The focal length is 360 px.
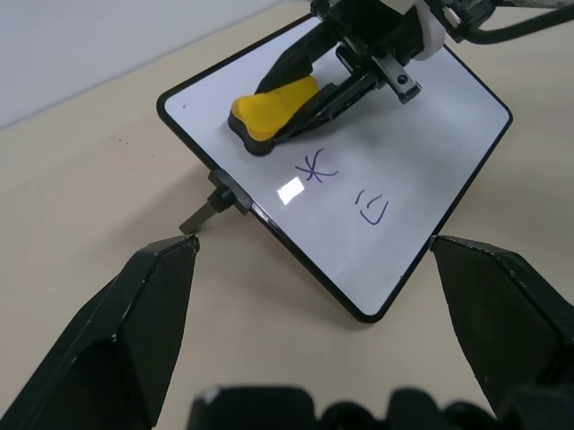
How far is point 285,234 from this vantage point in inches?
9.02

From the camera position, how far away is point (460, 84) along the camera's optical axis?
34.0 cm

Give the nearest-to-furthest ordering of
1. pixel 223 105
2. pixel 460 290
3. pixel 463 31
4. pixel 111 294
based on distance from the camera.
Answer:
1. pixel 111 294
2. pixel 460 290
3. pixel 463 31
4. pixel 223 105

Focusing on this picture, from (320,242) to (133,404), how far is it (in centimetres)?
17.8

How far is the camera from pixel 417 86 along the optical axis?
0.216 meters

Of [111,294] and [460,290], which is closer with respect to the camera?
[111,294]

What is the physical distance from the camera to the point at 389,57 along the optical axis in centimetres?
21.4

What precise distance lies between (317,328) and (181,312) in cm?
15.9

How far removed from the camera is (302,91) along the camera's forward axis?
24.6 cm

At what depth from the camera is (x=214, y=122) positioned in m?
0.236

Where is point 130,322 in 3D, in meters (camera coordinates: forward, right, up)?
(0.062, -0.027, -0.019)

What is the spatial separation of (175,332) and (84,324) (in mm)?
23

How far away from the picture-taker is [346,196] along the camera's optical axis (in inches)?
9.92

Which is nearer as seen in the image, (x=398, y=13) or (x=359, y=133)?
(x=398, y=13)

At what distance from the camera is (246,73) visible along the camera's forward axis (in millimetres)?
254

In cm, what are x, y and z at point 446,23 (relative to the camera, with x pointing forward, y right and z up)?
(19.2, 8.9, 10.8)

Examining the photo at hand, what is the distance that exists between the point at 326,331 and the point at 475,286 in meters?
0.159

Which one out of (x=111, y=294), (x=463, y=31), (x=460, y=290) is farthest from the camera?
(x=463, y=31)

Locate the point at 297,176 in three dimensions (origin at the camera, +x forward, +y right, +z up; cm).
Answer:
(24.4, 0.7, 2.9)

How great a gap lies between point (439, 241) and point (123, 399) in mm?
86

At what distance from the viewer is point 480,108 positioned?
1.110 ft

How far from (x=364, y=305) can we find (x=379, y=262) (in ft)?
0.107

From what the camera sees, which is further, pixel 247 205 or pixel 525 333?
pixel 247 205
